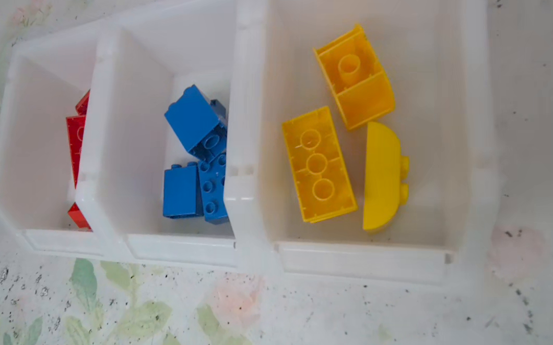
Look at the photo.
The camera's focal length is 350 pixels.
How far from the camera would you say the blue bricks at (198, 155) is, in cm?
25.5

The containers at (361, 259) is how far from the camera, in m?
0.209

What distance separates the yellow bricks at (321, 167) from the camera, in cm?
23.0

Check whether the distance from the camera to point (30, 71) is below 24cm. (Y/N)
N

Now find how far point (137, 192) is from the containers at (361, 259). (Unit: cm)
17.5

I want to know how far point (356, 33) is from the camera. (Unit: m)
0.244

